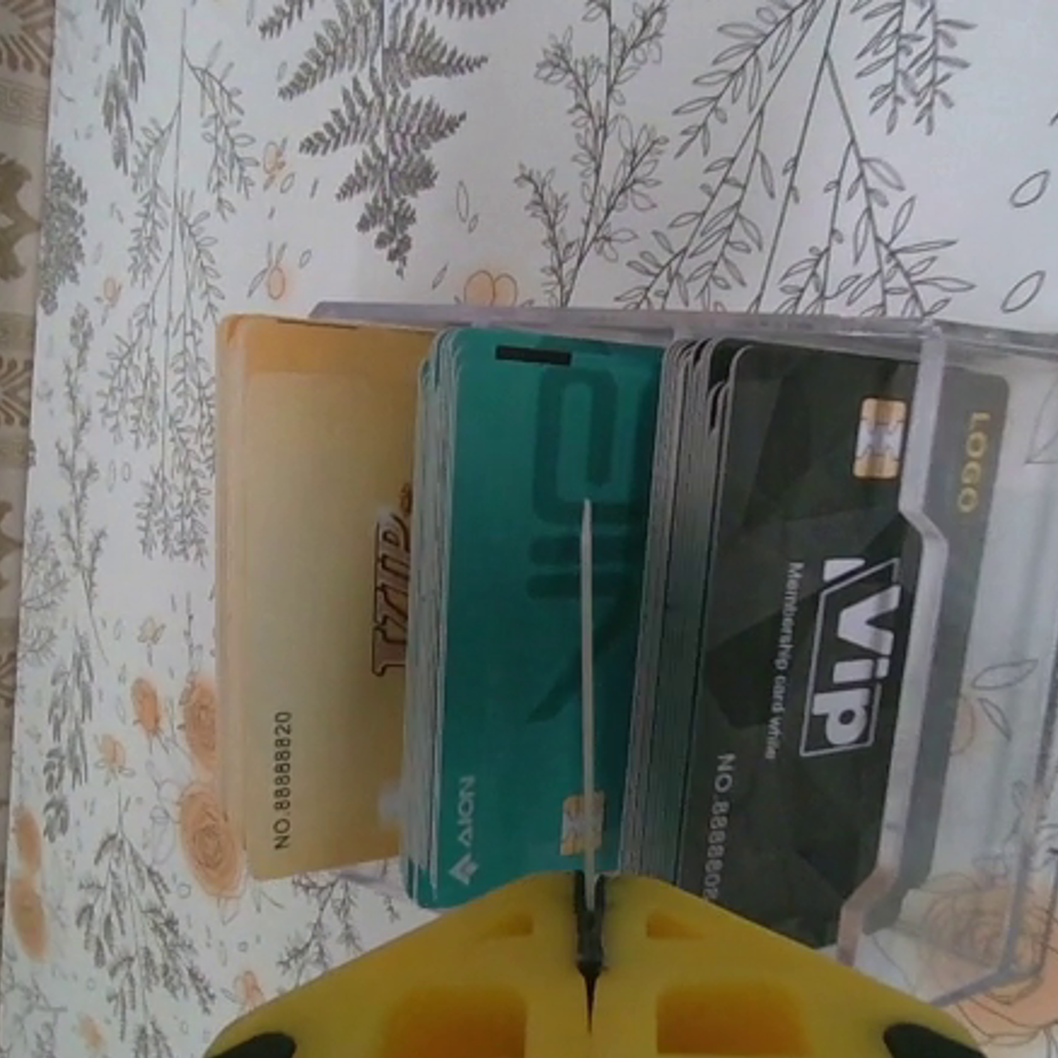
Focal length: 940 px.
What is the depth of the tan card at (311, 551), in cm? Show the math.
Real span ≈ 9.2 cm
Endpoints: (290, 872), (326, 325)
Span in the image = √((326 - 290)² + (872 - 325)²) = 548 px
Depth = focal length · real span / span in the image = 940 · 9.2 / 548 = 15.8 cm
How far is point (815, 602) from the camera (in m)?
0.13
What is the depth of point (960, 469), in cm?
14.9
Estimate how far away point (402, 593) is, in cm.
16.1
